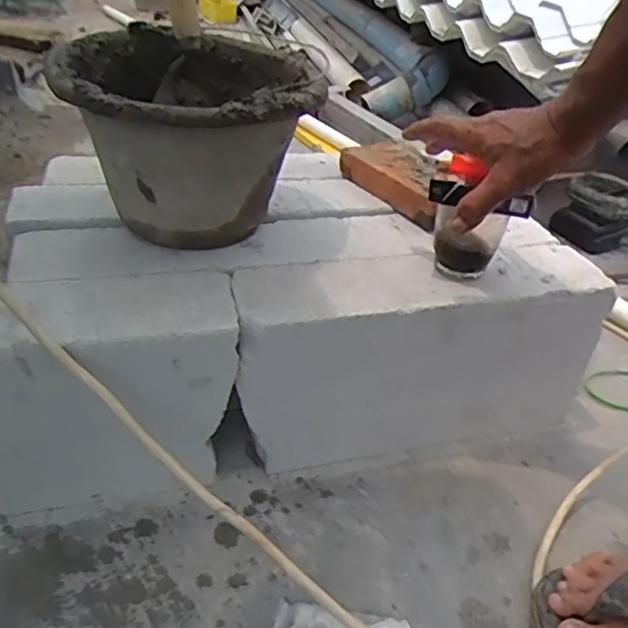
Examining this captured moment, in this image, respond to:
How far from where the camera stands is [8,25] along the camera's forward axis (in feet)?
6.791

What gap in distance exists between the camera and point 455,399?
2.215 ft

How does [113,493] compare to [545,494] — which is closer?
[113,493]

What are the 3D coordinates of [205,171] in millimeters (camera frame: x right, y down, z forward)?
(-99, -130, 566)

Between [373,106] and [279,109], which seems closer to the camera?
[279,109]

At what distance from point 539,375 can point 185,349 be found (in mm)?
399

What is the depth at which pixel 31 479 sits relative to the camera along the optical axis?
21.98 inches

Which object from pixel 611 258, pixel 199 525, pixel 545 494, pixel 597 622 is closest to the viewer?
pixel 597 622

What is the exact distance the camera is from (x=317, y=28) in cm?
190.3

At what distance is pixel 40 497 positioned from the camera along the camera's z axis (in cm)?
57.6

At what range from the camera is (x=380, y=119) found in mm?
1404

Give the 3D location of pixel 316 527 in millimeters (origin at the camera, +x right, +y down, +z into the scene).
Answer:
(2, 209, 606)

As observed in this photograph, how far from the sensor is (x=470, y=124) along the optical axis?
541 mm

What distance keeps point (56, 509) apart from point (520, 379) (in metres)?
0.497

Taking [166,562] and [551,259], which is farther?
[551,259]

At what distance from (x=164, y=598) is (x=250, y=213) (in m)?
0.365

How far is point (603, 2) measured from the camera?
898 mm

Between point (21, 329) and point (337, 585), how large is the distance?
349mm

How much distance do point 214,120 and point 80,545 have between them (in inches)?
15.58

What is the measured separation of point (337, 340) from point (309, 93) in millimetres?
224

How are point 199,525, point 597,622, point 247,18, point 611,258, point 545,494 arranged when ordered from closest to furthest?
point 597,622 → point 199,525 → point 545,494 → point 611,258 → point 247,18

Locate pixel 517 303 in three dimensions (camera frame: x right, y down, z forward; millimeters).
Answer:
(204, -11, 618)

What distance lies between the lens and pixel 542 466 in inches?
27.54
